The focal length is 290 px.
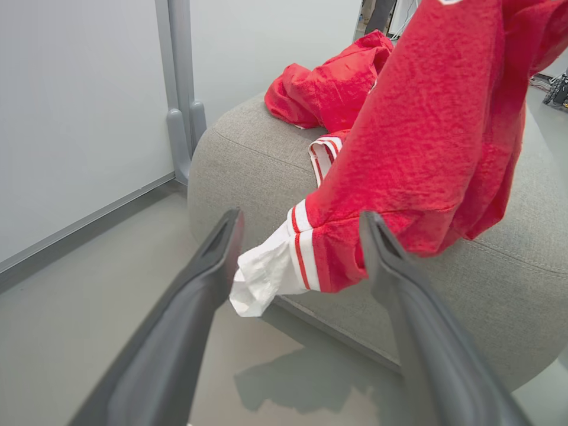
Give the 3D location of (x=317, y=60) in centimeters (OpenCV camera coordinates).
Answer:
(14.0, -62.7, 114.7)

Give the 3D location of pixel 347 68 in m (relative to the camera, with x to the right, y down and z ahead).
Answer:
(0.077, -0.176, 0.339)

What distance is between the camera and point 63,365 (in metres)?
0.455

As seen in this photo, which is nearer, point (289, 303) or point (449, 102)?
point (449, 102)

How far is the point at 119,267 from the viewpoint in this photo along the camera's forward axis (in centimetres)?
60.6

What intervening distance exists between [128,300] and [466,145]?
1.953ft

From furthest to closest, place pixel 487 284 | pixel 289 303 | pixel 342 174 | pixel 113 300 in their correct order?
pixel 113 300
pixel 289 303
pixel 487 284
pixel 342 174

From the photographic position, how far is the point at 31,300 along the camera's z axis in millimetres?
526

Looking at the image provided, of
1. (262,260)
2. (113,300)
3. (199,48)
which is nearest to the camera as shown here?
(262,260)

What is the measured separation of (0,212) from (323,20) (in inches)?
44.41

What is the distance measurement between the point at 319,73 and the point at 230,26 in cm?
48.8

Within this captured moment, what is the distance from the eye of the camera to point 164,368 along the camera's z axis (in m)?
0.059

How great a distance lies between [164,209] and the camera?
750 mm

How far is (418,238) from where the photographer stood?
0.193 meters

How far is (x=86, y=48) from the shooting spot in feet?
1.502

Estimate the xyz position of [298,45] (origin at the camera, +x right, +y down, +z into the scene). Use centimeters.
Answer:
(5.3, -59.3, 98.4)

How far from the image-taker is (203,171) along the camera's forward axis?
0.430 m

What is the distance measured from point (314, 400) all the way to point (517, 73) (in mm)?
498

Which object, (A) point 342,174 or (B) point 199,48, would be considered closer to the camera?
(A) point 342,174

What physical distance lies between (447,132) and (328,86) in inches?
8.09

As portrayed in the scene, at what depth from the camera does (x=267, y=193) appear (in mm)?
378

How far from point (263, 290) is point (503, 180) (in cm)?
19.3
